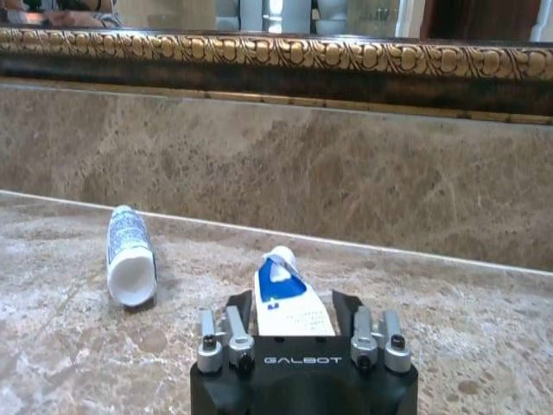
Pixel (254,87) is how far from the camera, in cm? 31.3 cm
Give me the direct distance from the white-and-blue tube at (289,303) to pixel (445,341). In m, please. 0.116 m
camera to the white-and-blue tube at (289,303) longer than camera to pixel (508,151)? No
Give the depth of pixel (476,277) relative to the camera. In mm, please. 267 mm
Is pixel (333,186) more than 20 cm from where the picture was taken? Yes
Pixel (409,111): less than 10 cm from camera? No
